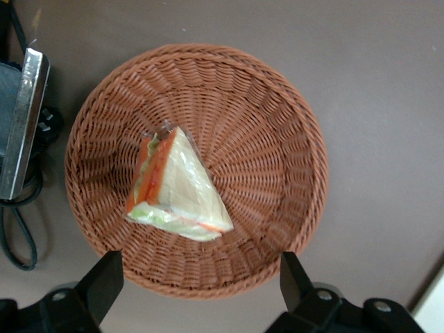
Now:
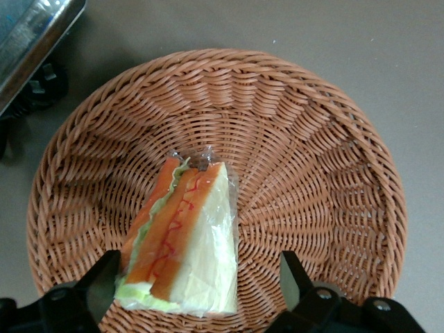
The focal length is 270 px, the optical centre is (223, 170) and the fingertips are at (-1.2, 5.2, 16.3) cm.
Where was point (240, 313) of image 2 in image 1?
[239, 230]
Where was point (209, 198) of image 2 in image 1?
[172, 149]
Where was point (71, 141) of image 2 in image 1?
[77, 150]
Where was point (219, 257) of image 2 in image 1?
[195, 185]
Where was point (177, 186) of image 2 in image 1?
[154, 152]
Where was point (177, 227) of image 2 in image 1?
[157, 171]
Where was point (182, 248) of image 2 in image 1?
[160, 178]
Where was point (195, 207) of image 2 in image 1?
[165, 157]
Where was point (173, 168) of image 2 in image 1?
[147, 143]
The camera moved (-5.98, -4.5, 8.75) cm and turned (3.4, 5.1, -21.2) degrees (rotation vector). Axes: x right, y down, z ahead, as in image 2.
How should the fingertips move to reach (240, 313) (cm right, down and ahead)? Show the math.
Same point in image 1: (239, 230)
Lens distortion: small
Corrected for the turn = (239, 230) rotated by (-3.4, -5.1, 21.2) degrees = (189, 244)
Parallax in y = 244 - 313 = -69 px
Pixels from centre = 244 - 170 = 74 px
Depth = (focal length * move down - pixels from centre * move ahead) / parallax = (270 * (-4.5) - 74 * 8.75) / (-69) = (-1215 - 647.5) / (-69) = -1862.5 / (-69) = 27.0 cm
Right of the camera = (x - centre x) * depth / focal length = (240 - 223) * 27.0 / 270 = 1.7 cm
Down from the camera = (y - centre y) * depth / focal length = (313 - 170) * 27.0 / 270 = 14.3 cm
From the fingertips = (right, down, depth) - fingertips = (1.7, 14.3, 27.0) - (-1.2, 5.2, 16.3) = (2.9, 9.1, 10.7) cm
Between the fingers? no
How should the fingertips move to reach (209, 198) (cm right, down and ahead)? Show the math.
Same point in image 1: (172, 149)
Lens distortion: small
Corrected for the turn = (172, 149) rotated by (-3.4, -5.1, 21.2) degrees = (156, 143)
Parallax in y = 143 - 198 = -55 px
Pixels from centre = 143 - 170 = -27 px
Depth = (focal length * move down - pixels from centre * move ahead) / parallax = (270 * (-4.5) - (-27) * 8.75) / (-55) = (-1215 - (-236.25)) / (-55) = -978.75 / (-55) = 17.8 cm
Right of the camera = (x - centre x) * depth / focal length = (209 - 223) * 17.8 / 270 = -0.9 cm
Down from the camera = (y - centre y) * depth / focal length = (198 - 170) * 17.8 / 270 = 1.8 cm
From the fingertips = (right, down, depth) - fingertips = (-0.9, 1.8, 17.8) - (-1.2, 5.2, 16.3) = (0.3, -3.4, 1.5) cm
Between the fingers? no
